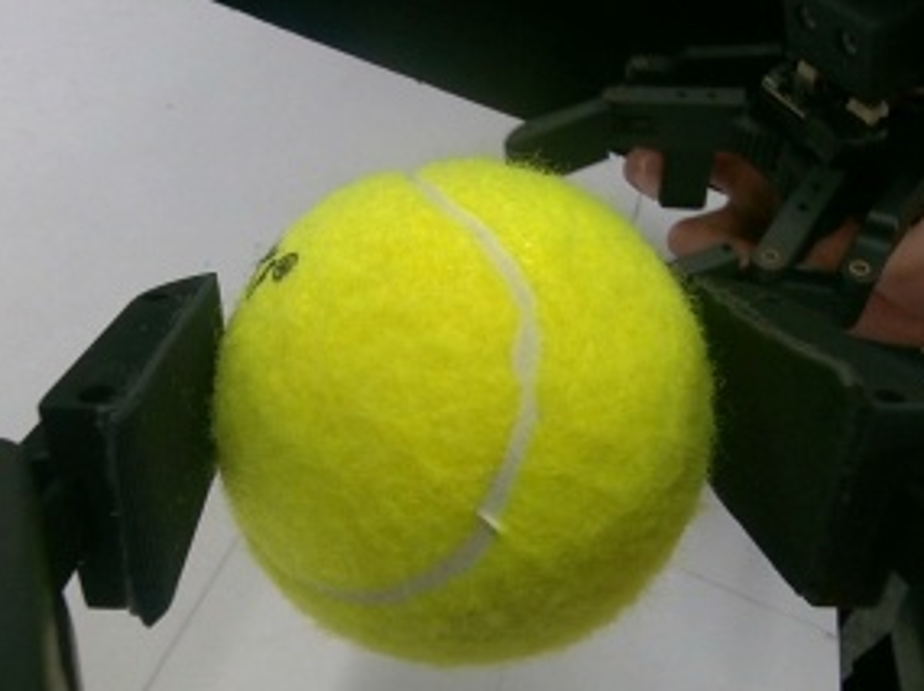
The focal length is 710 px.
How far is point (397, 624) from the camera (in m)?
0.085
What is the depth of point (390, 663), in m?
0.209
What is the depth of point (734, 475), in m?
0.099
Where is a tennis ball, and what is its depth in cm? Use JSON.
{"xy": [462, 416], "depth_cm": 7.5}
